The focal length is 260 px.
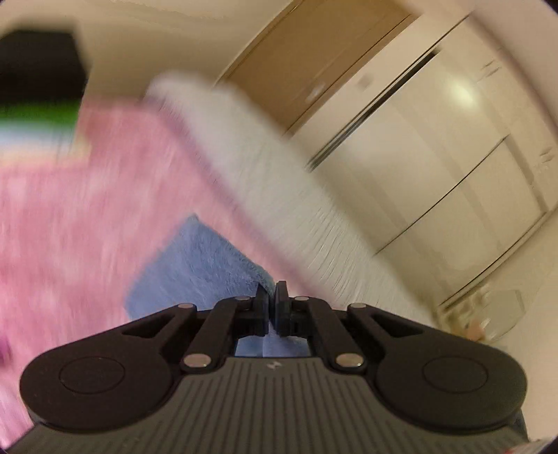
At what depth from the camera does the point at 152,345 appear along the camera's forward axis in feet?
0.208

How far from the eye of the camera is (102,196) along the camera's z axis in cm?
47.5

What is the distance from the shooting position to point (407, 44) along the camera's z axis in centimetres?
149.6

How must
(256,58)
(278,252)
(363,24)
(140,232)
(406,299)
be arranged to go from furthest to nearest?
1. (256,58)
2. (363,24)
3. (406,299)
4. (278,252)
5. (140,232)

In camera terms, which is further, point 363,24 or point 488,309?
point 363,24

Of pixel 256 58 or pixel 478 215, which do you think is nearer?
pixel 478 215

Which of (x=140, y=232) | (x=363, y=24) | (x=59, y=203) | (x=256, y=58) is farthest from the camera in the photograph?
(x=256, y=58)

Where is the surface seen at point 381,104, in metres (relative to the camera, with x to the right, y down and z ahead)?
(0.811, -0.891, 1.723)

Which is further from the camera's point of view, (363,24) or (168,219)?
(363,24)

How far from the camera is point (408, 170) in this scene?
69.63 inches

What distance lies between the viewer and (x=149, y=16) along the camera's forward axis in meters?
1.029

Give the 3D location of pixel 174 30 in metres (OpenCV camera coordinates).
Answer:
(-0.652, -1.241, 1.261)

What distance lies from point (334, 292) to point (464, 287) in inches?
70.85

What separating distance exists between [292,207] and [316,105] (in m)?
1.386

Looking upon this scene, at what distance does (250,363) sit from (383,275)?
1.131 m

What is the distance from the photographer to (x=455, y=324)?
5.087 ft

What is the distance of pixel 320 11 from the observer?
165.3 cm

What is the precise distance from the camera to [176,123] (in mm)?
849

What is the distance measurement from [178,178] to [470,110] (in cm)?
208.2

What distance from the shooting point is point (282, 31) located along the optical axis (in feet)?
5.942

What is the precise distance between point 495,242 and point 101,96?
3180 millimetres

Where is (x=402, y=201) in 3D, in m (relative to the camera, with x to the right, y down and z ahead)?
(0.990, -0.158, 1.840)

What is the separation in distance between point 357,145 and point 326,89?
0.510 metres
